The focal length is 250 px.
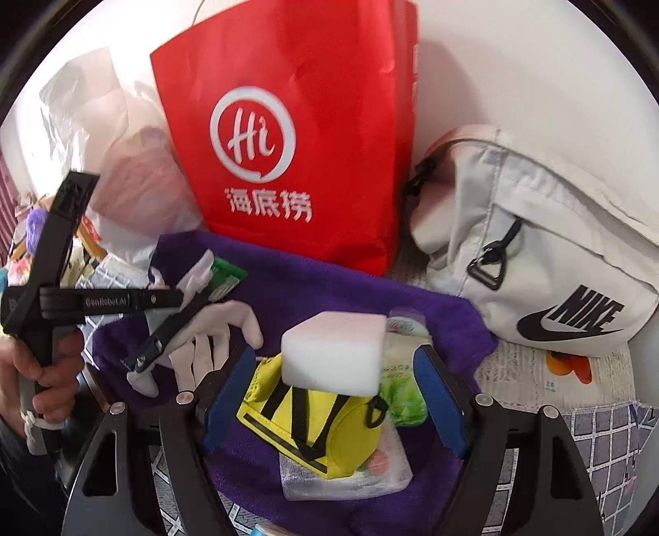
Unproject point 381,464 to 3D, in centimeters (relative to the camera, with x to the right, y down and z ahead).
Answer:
(3.0, 11.8, 13.0)

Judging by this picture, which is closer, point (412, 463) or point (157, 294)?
point (412, 463)

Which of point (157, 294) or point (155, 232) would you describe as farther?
point (155, 232)

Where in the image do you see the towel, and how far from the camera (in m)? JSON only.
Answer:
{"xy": [330, 288], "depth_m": 0.240}

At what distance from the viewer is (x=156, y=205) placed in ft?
0.807

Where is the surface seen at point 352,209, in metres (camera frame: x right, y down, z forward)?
(0.014, -0.056, 0.194)

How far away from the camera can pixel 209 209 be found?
25.8 cm

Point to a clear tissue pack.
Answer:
[350, 478]

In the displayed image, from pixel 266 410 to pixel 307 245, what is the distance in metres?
0.149

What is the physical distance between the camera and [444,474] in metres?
0.117

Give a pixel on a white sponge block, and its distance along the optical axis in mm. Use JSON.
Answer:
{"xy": [334, 355], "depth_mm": 114}

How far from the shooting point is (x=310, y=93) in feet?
0.438

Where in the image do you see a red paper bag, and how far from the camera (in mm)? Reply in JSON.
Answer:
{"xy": [288, 136], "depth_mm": 162}

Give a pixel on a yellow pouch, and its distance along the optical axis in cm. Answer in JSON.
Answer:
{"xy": [313, 425], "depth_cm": 14.8}

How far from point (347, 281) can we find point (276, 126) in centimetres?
14.4

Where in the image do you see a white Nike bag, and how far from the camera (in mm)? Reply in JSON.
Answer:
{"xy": [536, 255], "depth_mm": 148}

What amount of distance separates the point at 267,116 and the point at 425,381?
0.192 metres

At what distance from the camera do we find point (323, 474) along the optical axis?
0.126 meters

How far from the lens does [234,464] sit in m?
0.143

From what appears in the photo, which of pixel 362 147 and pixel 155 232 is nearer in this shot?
pixel 362 147

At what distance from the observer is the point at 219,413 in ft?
0.224

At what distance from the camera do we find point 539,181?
125 millimetres

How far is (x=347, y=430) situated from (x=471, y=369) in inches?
3.93
